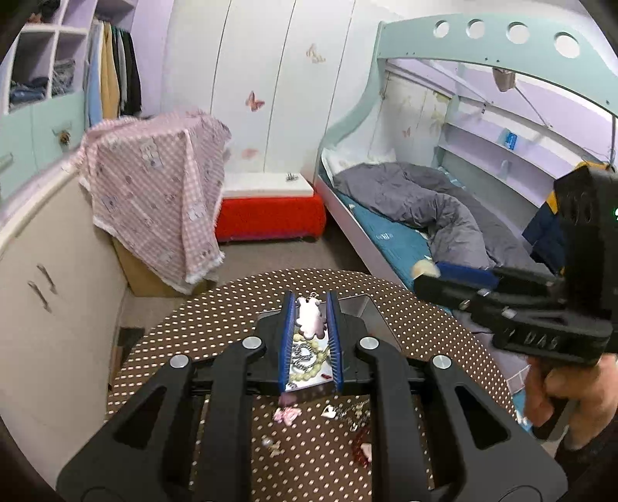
For this image, determine the depth of the spot at (450, 91). In m, please. Reply in plain English.
=> 1.51 metres or so.
At what distance from the camera does the spot at (224, 246) appear in m? Reply in plain English.
=> Somewhere near 1.47 metres.
Compare the depth of the spot at (140, 199) and the spot at (355, 341). Which is farther? Reply in plain English.
=> The spot at (140, 199) is deeper.
What is the distance between the camera and the spot at (259, 248) in m? Reply in plain English.
=> Roughly 1.52 metres.
Who is nearer to the camera, the spot at (352, 402) or the spot at (388, 178)? Reply in plain English.
=> The closer one is the spot at (352, 402).
